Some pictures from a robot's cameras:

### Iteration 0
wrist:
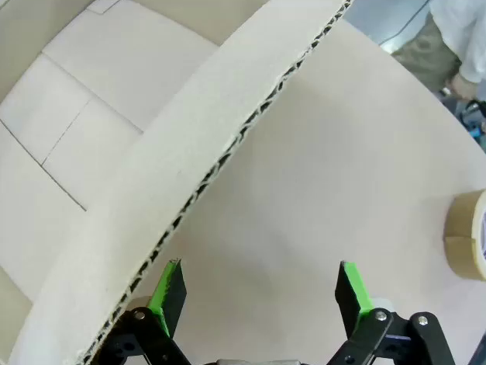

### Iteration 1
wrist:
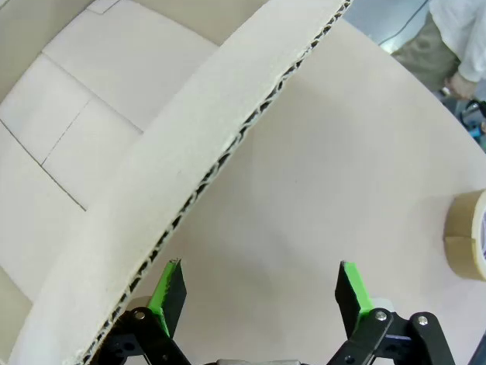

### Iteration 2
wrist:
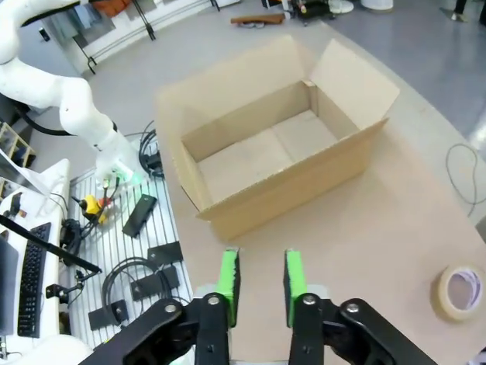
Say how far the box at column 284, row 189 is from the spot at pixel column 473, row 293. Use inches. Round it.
17 inches
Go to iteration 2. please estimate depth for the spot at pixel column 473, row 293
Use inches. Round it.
14 inches
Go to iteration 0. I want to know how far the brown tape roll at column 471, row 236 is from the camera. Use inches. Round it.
9 inches
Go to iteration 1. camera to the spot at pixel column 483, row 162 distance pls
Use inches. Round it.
12 inches
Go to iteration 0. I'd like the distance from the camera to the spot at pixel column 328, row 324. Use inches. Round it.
10 inches
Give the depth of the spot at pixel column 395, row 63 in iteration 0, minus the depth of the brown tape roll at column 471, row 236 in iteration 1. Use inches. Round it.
3 inches
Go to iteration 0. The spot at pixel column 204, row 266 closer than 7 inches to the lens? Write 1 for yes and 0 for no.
0
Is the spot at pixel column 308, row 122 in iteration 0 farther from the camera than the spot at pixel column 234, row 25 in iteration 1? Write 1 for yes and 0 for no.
1
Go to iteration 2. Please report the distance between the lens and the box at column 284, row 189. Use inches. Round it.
20 inches
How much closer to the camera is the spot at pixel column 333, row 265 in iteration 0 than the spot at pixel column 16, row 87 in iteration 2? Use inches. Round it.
11 inches
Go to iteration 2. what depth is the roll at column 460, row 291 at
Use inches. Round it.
15 inches
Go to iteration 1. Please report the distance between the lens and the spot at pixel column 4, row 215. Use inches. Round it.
9 inches
